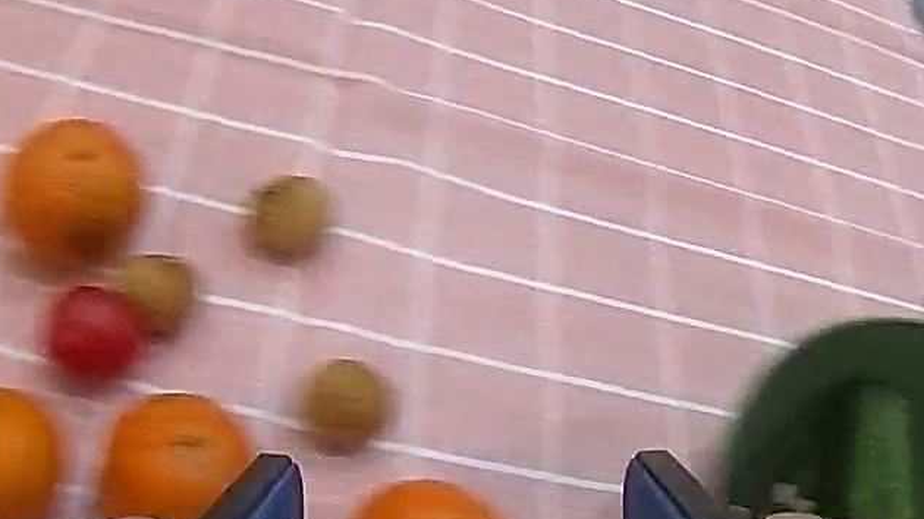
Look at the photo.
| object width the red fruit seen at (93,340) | 29 mm. |
